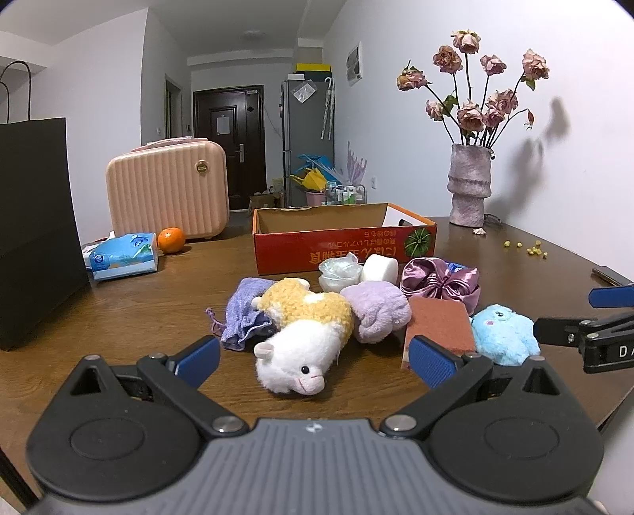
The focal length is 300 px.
depth at the spot at (382, 172): 6.4 feet.
depth reading for the spot at (226, 26): 9.0 feet.
the spot at (481, 115) camera depth: 1.8 feet.
d_depth(the spot at (317, 144), the spot at (112, 123)): 3.1 feet.
depth to the spot at (99, 193): 7.7 feet.
